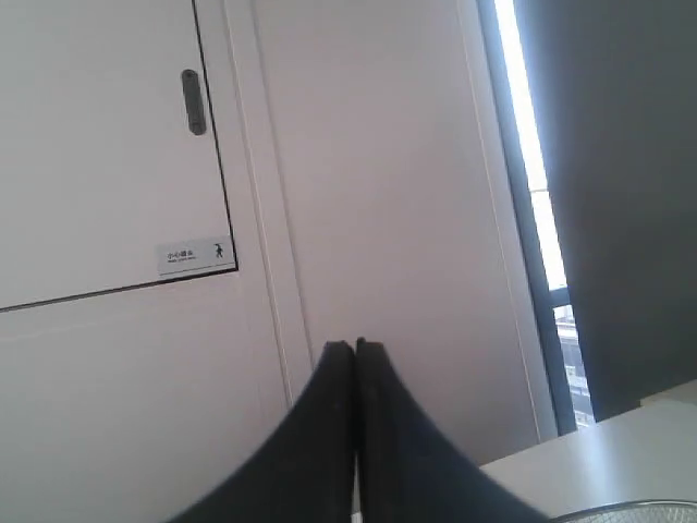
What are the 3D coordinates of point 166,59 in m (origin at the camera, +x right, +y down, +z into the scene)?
(-0.378, -0.372, 1.131)

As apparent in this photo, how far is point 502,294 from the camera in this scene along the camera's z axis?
1346 mm

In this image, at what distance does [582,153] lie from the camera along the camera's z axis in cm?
131.6

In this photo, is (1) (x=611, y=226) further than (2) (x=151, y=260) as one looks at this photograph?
Yes

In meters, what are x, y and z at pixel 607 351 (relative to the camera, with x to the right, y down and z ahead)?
(0.642, 0.281, 1.332)

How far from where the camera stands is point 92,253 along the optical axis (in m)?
1.035

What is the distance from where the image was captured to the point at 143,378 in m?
1.035

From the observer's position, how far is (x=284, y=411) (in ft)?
3.660

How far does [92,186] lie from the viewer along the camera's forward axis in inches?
41.30

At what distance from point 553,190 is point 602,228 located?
0.495 feet

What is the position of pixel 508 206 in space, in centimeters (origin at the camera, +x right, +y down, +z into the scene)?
(41.8, -8.0, 139.2)

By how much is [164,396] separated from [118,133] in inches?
20.69

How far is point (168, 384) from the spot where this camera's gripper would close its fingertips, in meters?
1.023

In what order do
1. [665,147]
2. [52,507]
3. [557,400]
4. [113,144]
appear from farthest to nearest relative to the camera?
1. [557,400]
2. [665,147]
3. [113,144]
4. [52,507]

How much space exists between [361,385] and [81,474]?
3.525ft

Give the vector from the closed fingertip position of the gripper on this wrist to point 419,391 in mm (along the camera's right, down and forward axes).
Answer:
(165, 320, 1106)

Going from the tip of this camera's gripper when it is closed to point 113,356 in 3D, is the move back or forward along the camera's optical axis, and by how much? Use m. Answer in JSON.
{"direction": "forward", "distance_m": 0.905}

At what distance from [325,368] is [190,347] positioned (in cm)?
103.9

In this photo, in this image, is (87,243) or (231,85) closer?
(87,243)

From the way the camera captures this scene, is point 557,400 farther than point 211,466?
Yes

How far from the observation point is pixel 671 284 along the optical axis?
1223 mm

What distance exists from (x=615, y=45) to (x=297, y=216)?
82.1cm

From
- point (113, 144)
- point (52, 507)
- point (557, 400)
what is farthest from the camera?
point (557, 400)

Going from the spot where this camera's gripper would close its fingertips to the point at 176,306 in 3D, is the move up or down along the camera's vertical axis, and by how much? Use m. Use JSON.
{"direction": "down", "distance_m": 0.107}

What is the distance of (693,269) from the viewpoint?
1.188 m

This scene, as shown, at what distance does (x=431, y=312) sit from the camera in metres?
1.268

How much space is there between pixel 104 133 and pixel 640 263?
1211 millimetres
